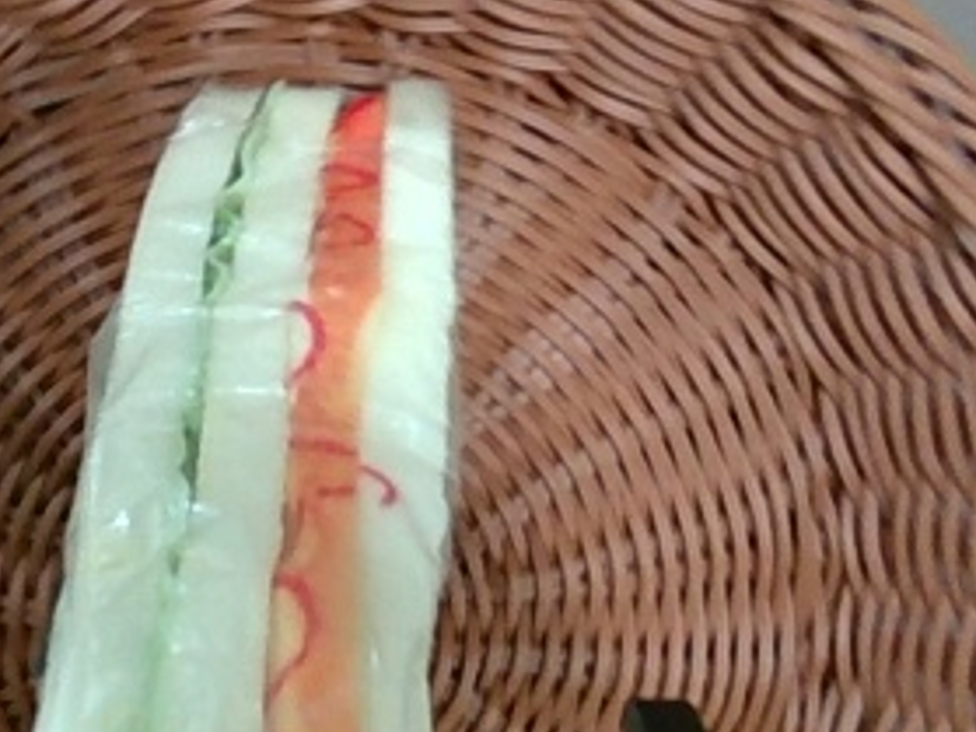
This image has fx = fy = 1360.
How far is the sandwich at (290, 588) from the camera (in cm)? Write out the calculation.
Actual size ≈ 5.0 cm
Opposite edges: (65, 583), (443, 592)
Apparent size = √((443 - 65)² + (592 - 583)²) = 378 px
Distance from the camera = focal length · actual size / apparent size = 1360 · 5.0 / 378 = 18.0 cm
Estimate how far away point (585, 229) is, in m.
0.254
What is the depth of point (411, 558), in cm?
17.8
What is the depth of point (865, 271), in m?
0.237
